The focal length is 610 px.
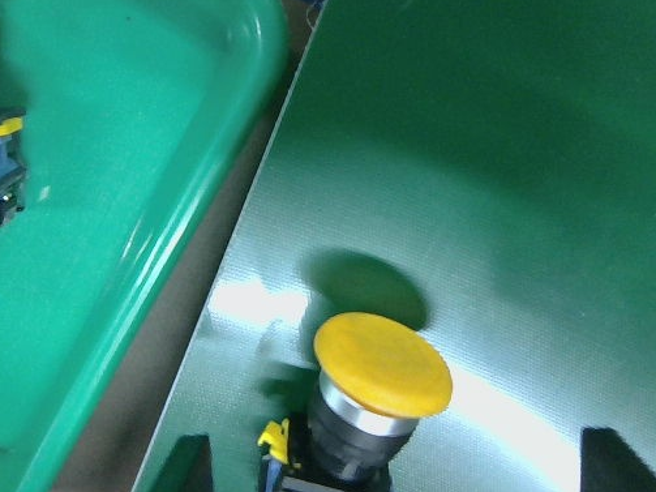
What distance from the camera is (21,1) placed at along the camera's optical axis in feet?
0.69

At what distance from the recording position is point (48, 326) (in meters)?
0.25

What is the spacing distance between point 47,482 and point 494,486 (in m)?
0.18

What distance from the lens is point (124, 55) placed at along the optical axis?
217mm

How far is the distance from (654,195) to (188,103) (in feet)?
0.51

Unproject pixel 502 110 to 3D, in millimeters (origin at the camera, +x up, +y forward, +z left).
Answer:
(35, 154, -45)

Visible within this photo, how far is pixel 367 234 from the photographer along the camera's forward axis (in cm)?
16.5

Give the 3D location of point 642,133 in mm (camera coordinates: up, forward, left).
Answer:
(29, 154, -82)

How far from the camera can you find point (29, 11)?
0.21 m

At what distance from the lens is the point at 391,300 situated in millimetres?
171

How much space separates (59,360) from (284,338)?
13.0 centimetres

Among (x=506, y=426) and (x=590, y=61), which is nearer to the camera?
(x=590, y=61)

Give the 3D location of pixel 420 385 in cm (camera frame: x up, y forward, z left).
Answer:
(-3.5, 15.5, -2.4)

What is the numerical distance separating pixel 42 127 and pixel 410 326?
0.15m

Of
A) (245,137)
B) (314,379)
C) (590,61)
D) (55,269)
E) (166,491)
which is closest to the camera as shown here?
(166,491)

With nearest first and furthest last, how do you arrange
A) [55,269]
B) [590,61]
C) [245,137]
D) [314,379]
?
[590,61], [314,379], [245,137], [55,269]

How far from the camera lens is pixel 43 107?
22.4 cm

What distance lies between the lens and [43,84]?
0.22 metres

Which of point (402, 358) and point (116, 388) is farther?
point (116, 388)

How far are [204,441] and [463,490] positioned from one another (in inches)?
3.57

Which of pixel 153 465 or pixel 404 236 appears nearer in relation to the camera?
pixel 404 236

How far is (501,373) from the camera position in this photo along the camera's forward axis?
0.583 ft

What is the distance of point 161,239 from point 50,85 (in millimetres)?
70
